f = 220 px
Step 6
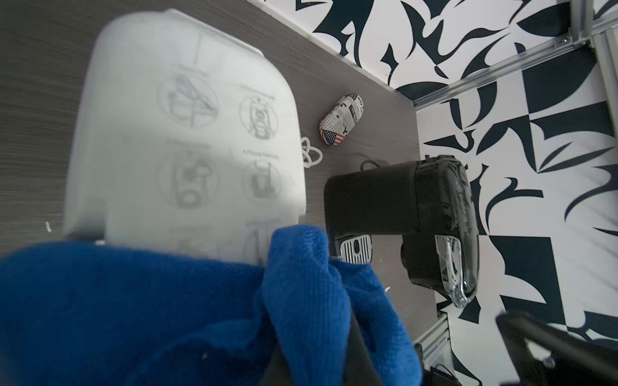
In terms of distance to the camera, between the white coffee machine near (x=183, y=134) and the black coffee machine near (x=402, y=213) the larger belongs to the black coffee machine.
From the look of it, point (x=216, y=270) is 8.5 cm from the camera.
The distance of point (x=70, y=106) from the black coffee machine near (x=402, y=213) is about 42.8 cm.
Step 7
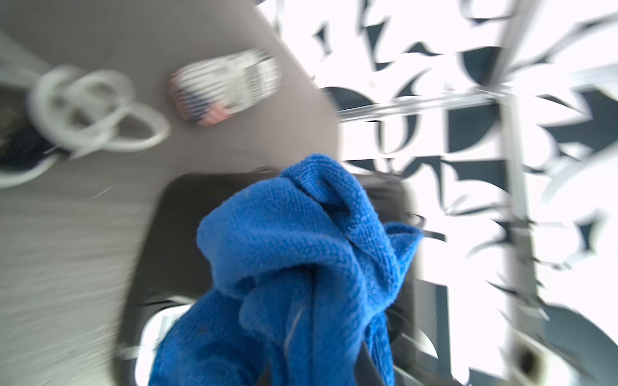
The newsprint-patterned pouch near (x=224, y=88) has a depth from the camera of 24.8 cm.
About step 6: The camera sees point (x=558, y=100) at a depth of 58.7 cm.
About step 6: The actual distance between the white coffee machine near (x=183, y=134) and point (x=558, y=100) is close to 89.8 cm.
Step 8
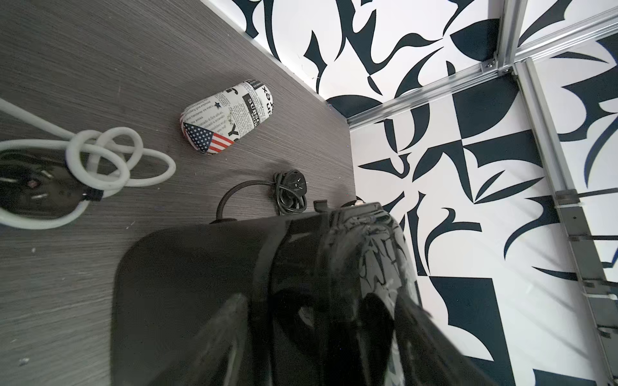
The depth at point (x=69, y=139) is 17.3 cm.
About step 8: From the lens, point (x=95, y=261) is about 18.8 cm away.
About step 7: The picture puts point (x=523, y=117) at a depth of 55.4 cm.
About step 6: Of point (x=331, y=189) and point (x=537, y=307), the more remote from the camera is point (x=537, y=307).
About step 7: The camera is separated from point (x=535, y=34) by 42.3 cm.
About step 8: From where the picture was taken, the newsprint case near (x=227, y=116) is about 28.3 cm away.
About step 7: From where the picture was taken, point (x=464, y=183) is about 58.2 cm away.
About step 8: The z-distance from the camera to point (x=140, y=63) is 24.4 cm.
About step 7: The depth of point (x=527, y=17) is 36.6 cm.
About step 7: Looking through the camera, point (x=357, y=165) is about 71.9 cm away.
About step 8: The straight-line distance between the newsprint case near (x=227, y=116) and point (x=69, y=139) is 14.7 cm.
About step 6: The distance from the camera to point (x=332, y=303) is 6.7 cm.
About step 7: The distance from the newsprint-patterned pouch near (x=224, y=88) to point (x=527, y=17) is 50.8 cm.
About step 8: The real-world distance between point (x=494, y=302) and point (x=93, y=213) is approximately 72.0 cm.
